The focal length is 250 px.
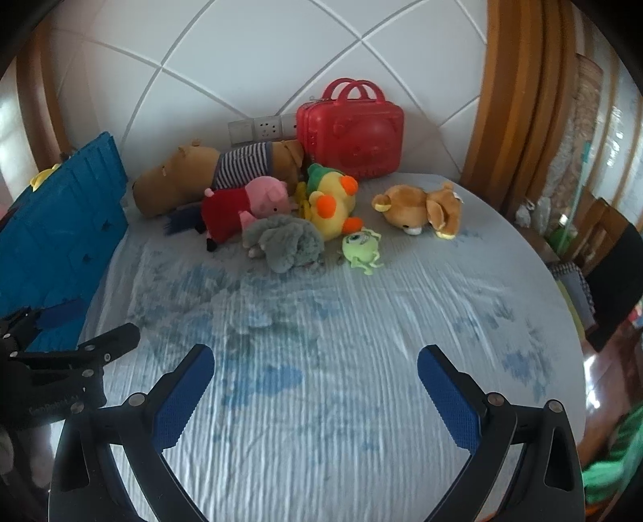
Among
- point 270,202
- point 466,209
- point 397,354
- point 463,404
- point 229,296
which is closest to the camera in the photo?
point 463,404

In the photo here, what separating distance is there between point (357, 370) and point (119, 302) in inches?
19.82

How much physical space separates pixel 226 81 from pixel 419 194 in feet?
2.049

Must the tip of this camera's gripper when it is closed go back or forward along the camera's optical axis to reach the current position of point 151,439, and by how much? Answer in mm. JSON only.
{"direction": "back", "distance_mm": 79}

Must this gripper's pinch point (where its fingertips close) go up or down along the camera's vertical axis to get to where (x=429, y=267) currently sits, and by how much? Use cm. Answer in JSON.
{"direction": "up", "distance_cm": 4.9}

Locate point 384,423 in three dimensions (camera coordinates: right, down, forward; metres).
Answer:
(0.093, 0.203, 0.283)

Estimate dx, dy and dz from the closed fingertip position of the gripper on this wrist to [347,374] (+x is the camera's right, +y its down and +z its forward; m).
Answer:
(0.044, 0.107, 0.204)

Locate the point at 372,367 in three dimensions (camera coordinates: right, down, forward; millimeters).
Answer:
(83, 137, 338)

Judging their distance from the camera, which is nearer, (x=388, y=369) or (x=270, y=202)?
(x=388, y=369)

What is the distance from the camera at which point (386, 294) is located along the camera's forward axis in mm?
421

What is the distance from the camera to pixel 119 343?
116 mm

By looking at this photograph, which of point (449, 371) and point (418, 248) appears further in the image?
point (418, 248)

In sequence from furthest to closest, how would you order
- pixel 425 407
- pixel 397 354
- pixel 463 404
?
1. pixel 397 354
2. pixel 425 407
3. pixel 463 404

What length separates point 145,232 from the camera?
0.565m

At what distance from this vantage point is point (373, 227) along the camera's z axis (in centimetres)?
54.3

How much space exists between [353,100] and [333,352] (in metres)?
0.579

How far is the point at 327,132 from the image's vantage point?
50.5cm

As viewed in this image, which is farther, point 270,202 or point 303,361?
point 270,202

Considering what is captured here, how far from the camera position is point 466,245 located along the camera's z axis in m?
0.502

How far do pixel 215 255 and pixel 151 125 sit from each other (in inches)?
21.57

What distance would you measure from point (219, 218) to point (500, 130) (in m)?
0.959

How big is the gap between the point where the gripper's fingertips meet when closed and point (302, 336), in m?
0.254

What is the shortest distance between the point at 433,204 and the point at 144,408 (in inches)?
20.46

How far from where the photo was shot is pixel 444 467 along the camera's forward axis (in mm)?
228

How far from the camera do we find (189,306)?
0.412 meters

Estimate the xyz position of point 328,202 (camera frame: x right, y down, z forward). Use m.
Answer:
(0.023, -0.134, 0.451)

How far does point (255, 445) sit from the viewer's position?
0.873 ft
